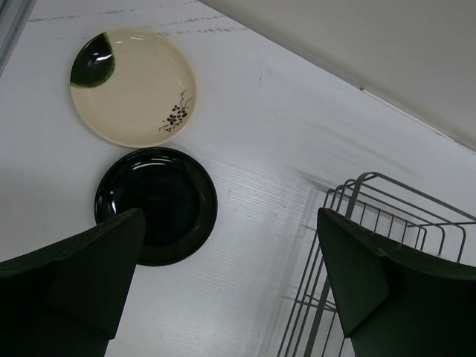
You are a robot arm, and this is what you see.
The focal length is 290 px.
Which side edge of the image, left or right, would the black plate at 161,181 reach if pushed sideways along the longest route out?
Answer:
Right.
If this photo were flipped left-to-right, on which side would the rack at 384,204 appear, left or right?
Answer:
Left.
